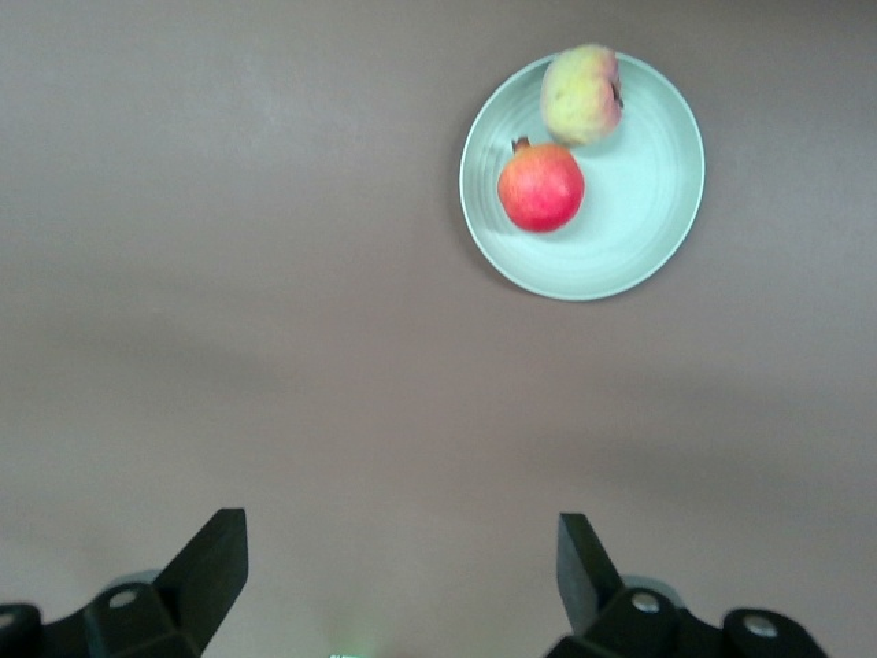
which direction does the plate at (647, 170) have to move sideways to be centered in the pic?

Left

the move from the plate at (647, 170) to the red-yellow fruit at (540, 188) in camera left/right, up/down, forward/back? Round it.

11 cm left, 3 cm down, 3 cm back

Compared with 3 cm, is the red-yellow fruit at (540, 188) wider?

Yes

